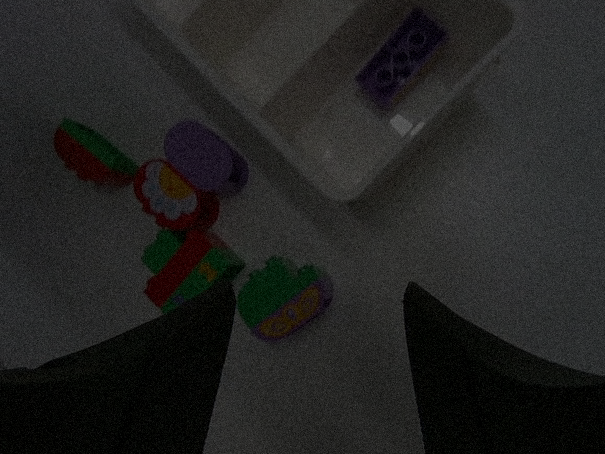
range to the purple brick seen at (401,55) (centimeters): 28.8
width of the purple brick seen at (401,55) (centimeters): 3.6
